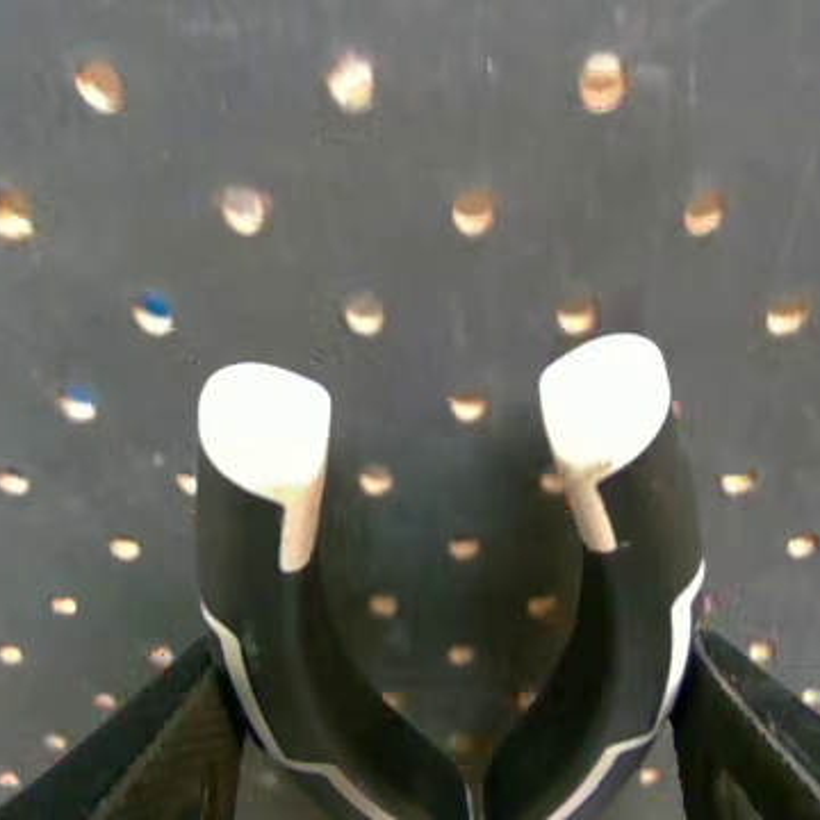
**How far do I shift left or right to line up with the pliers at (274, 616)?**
Left: 0.7 inches.

